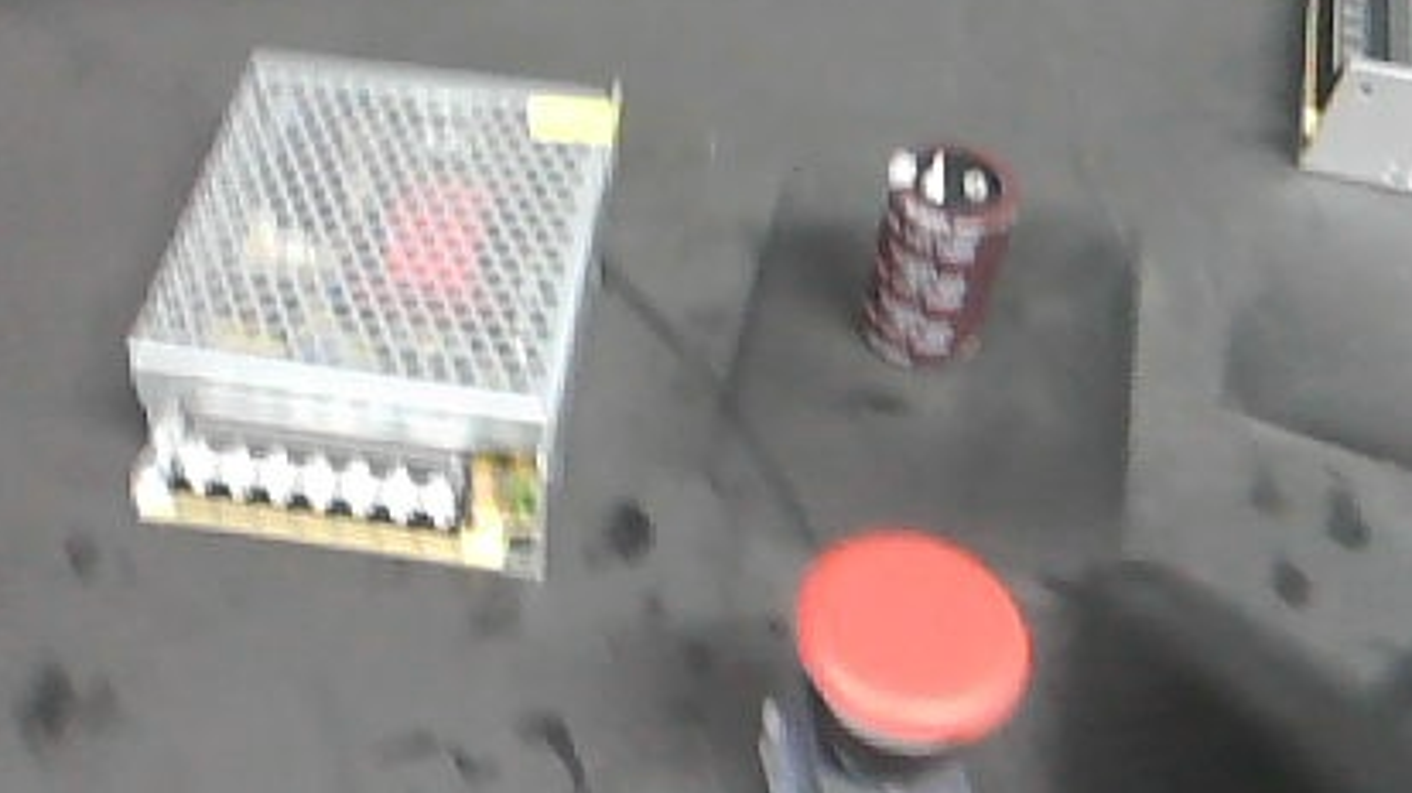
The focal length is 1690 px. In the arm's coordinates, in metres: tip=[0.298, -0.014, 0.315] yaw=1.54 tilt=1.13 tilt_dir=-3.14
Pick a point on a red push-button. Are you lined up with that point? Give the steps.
Red push-button: pixel (911, 654)
Spot straight below the gripper: below the image
Error right in the image ≈ 0.067 m
Error up in the image ≈ 0.085 m
Image right, in the arm's axes = (cos(yaw), sin(yaw)) = (cos(1.54), sin(1.54)) = (0.031, 1.000)
Image up, in the arm's axes = (-sin(yaw), cos(yaw)) = (-1.000, 0.031)
Move = error right × image right + error up × image up = 0.067 × (0.031, 1.000) + 0.085 × (-1.000, 0.031) = (-0.083, 0.070) m
Goal = tip + move = (0.298, -0.014) + (-0.083, 0.070) = (0.215, 0.056) m
Length of the move = √((-0.083)² + 0.070²) = 0.109 m
Lined up (within 0.02 m)? 0.109 ≥ 0.02, so no
